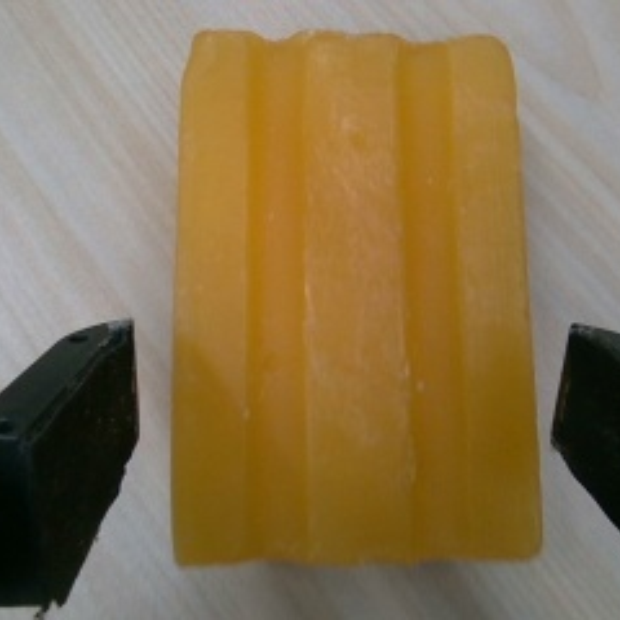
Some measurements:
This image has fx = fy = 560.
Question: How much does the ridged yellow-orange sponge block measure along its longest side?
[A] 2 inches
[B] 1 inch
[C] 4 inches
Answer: [C]

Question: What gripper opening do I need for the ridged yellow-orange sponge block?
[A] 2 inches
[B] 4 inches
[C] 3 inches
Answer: [C]

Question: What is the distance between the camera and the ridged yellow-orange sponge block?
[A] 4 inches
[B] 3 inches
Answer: [A]

